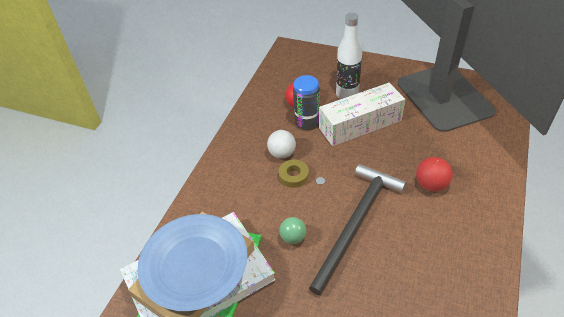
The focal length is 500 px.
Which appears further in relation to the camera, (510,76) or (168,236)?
(510,76)

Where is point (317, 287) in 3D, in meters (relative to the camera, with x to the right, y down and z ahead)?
(0.066, 0.239, 0.916)

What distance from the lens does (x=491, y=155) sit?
1.140 m

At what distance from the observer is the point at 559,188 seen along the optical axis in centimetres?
190.7

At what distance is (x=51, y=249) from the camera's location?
1.845 metres

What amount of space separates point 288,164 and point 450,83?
447 millimetres

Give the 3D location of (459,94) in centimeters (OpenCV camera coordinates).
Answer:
(45.4, -16.4, 127.0)

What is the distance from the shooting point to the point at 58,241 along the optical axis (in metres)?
1.868

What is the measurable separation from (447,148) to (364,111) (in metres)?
0.214

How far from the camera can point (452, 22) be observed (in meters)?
1.102

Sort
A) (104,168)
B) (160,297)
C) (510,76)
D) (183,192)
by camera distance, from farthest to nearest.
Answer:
(104,168) → (183,192) → (510,76) → (160,297)

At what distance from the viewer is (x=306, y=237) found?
101.9cm

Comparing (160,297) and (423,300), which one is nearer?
(160,297)

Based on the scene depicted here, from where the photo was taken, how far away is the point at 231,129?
1245 mm

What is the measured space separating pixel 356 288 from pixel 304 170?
11.61 inches

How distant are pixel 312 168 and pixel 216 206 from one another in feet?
0.778

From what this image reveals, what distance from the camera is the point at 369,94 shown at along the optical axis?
3.922ft

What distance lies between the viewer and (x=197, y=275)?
0.890 meters

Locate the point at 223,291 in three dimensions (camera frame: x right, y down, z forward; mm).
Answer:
(-101, 229, 854)

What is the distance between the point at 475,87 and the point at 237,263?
0.807 meters

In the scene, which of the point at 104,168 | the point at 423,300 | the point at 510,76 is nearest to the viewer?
the point at 423,300

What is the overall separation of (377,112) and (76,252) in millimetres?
1270

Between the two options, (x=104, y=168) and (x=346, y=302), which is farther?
(x=104, y=168)
